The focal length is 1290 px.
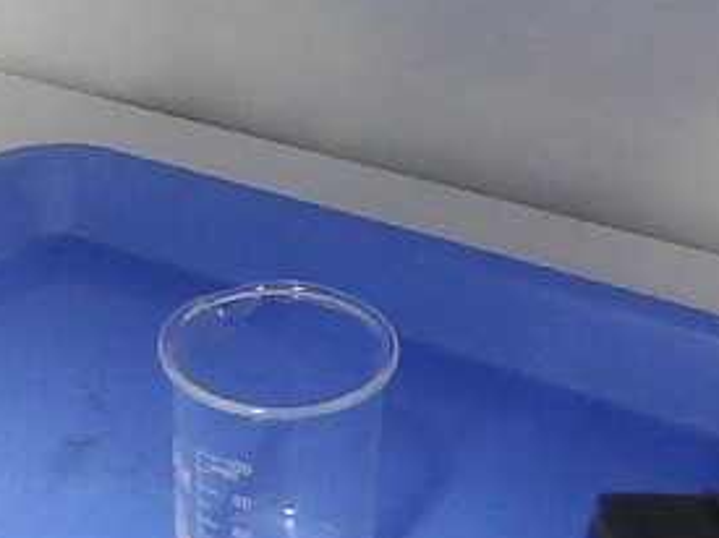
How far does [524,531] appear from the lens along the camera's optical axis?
378mm

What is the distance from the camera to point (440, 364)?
0.441m

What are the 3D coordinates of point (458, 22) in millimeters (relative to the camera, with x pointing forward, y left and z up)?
(545, -41, 104)

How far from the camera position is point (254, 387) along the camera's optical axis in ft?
1.127

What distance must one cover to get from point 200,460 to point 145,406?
10.2 centimetres

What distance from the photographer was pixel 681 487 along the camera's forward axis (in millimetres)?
383

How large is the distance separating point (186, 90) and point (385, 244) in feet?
0.688

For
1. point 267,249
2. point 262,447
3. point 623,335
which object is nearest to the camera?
point 262,447

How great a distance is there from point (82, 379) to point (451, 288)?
0.128 meters

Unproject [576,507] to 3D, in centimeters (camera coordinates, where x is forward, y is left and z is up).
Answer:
(38.8, -6.3, -7.0)

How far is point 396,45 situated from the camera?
1.847ft

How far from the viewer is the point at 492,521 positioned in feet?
1.248

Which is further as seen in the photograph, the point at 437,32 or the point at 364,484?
the point at 437,32

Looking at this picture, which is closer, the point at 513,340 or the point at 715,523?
the point at 715,523

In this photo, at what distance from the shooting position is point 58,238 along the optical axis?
502 millimetres

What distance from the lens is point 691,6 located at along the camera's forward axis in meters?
0.499

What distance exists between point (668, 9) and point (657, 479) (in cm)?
19.6
